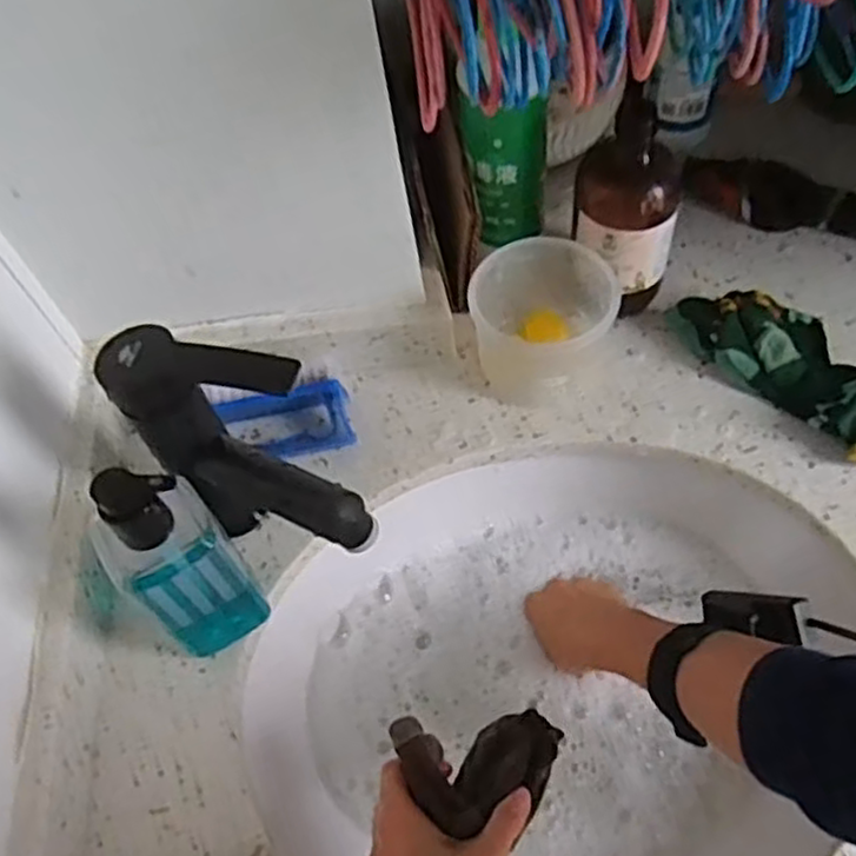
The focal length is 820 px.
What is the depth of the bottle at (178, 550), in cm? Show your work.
Opposite edges: (100, 471), (230, 647)
True span ≈ 12.5 cm
Span in pixels = √((230 - 100)² + (647 - 471)²) = 219 px
Distance = focal length × true span / span in pixels = 820 × 12.5 / 219 = 46.8 cm
